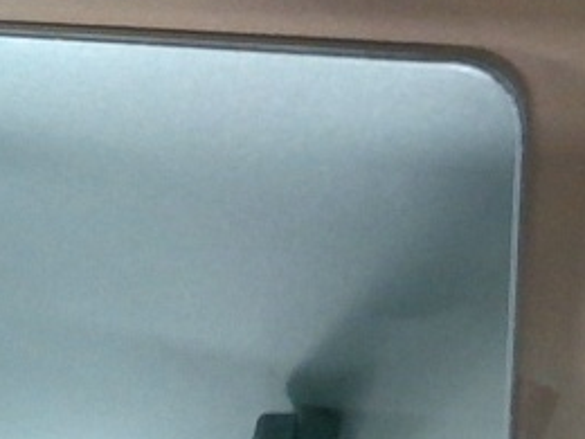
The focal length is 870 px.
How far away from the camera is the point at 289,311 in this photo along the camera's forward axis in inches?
6.13

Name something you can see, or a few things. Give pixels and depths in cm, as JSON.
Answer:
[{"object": "lid", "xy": [88, 221], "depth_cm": 16.5}]

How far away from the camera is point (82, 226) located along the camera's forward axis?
6.54 inches

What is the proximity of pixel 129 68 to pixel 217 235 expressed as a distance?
1.27 inches

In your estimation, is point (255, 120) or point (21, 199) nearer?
point (255, 120)

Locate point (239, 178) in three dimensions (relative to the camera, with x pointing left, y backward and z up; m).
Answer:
(0.009, -0.148, 0.007)

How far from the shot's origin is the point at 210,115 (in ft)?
0.476

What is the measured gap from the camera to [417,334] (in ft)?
0.483

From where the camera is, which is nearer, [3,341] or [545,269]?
[545,269]

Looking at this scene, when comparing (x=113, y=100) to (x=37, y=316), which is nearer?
(x=113, y=100)

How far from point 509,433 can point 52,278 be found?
91 millimetres

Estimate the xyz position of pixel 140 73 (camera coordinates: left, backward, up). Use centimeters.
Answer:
(2.5, -14.7, 2.5)

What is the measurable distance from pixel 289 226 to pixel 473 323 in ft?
0.113

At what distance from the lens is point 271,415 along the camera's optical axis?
0.162m

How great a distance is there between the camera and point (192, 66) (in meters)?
0.143

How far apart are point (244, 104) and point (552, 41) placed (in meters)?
0.050

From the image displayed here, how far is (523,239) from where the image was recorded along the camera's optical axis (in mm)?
135

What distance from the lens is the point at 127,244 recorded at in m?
0.164
